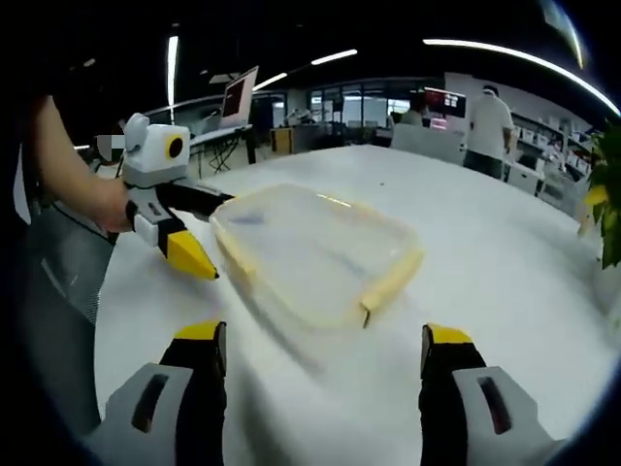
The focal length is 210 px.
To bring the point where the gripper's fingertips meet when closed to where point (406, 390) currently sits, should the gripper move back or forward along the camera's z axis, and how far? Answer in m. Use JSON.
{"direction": "back", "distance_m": 0.025}

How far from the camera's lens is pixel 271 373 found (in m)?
0.122

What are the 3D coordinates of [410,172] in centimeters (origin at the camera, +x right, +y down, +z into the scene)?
(28.2, -19.3, 55.9)

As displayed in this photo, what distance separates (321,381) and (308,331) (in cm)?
4.5

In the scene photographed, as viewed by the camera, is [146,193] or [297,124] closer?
[146,193]

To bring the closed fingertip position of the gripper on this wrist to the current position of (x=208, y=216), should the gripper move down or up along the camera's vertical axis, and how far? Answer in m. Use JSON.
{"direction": "up", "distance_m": 0.079}

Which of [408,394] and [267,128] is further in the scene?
[267,128]

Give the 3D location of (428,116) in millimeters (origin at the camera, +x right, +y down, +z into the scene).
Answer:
(1629, -1756, 2345)

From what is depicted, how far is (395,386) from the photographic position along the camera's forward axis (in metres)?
0.107

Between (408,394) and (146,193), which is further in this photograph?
(146,193)

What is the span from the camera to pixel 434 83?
3.474 m

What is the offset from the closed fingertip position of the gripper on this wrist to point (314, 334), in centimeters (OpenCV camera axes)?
(-1.4, 2.3, 2.4)

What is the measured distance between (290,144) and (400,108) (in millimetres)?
2927

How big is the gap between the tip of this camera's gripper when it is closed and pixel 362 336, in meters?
0.039

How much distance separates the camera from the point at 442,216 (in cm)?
31.0

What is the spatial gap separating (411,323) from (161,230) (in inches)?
8.62

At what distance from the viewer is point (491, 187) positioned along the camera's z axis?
19.12 inches

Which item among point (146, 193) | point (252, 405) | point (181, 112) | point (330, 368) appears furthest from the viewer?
point (181, 112)

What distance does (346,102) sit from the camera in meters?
4.609

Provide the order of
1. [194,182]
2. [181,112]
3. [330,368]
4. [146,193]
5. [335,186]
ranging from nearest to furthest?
[330,368] < [146,193] < [194,182] < [335,186] < [181,112]

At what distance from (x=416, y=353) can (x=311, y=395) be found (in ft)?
0.274

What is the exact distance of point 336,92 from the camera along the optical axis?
4.638 meters

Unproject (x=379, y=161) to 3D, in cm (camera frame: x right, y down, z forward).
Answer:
(21.9, -26.3, 67.1)

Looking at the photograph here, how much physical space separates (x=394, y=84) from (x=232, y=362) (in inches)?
231.90

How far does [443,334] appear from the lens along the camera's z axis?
80mm

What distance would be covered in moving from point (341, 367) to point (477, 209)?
1.363 ft

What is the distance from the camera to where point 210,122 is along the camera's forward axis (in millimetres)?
4379
